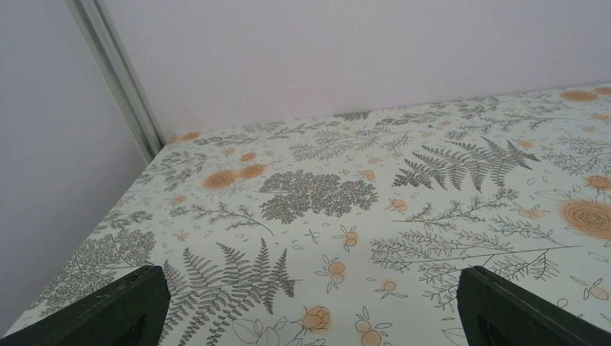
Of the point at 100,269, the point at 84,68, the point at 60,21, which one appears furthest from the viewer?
the point at 84,68

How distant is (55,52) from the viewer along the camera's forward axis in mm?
353

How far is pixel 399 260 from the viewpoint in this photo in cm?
24.4

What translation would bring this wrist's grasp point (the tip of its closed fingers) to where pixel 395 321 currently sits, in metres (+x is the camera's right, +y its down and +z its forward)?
(0.057, 0.064, 0.109)

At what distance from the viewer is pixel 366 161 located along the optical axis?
1.208 feet

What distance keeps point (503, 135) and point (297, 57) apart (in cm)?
28.7

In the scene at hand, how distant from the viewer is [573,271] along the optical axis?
0.215 metres

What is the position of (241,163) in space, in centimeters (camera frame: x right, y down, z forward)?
(-8.6, -1.1, 40.7)

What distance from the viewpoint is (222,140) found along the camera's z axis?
0.473 metres

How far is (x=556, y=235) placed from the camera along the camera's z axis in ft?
0.794

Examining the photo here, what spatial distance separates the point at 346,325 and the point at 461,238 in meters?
0.120

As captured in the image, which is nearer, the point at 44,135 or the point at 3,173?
the point at 3,173

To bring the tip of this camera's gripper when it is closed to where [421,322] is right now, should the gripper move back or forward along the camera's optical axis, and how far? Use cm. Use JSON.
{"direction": "forward", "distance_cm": 10.6}

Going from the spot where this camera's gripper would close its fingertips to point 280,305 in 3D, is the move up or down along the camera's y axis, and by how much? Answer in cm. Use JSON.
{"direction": "down", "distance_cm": 6.3}

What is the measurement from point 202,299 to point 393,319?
14.2 cm

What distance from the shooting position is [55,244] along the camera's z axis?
32.4 centimetres

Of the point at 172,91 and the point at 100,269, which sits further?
the point at 172,91

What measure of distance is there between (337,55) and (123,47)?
12.07 inches

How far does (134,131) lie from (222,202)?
23.8cm

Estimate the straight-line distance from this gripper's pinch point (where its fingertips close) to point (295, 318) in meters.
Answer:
0.139

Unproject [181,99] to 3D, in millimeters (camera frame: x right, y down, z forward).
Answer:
(-195, -114, 486)

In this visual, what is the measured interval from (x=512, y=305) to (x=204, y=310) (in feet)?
0.710

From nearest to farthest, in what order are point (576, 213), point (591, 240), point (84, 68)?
point (591, 240), point (576, 213), point (84, 68)

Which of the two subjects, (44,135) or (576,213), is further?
(44,135)

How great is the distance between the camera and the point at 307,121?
19.10 inches

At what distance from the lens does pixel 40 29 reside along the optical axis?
33.8cm

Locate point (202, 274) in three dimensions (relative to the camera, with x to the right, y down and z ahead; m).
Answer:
(-0.088, 0.086, 0.261)
